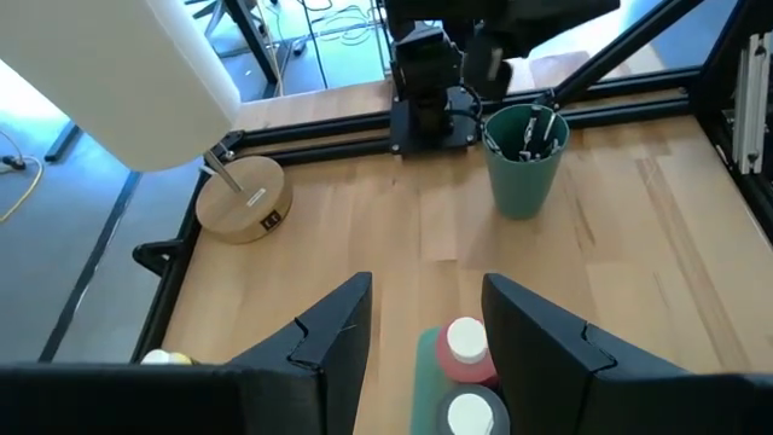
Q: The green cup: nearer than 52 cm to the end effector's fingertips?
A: yes
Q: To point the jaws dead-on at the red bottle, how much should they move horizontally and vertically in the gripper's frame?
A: right: 4.1 cm; down: 12.4 cm
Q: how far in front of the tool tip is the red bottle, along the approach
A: ~12.0 cm
